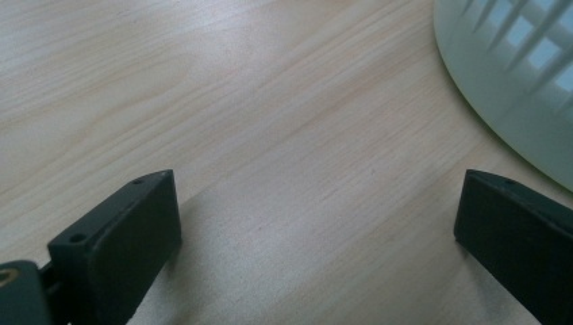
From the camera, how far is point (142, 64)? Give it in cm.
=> I'd say 13.5 cm.
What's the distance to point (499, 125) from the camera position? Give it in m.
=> Estimated at 0.112 m.
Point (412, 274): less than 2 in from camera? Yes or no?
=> No.
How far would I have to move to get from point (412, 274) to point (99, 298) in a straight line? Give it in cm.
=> I'd say 9.0 cm.
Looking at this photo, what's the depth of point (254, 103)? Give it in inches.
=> Around 5.0 in.
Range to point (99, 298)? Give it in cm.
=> 5.8 cm from the camera.
